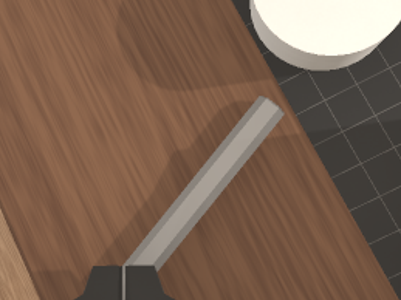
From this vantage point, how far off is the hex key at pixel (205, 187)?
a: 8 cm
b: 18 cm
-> b: 18 cm
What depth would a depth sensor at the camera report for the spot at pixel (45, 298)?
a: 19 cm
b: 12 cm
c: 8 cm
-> a: 19 cm
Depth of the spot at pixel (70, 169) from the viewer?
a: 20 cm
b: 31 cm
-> a: 20 cm
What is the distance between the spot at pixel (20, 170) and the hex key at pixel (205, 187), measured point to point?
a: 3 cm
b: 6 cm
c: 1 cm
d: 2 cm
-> b: 6 cm
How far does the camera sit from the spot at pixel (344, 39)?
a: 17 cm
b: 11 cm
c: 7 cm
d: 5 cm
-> a: 17 cm
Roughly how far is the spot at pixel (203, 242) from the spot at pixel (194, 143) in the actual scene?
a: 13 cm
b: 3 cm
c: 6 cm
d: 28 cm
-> b: 3 cm
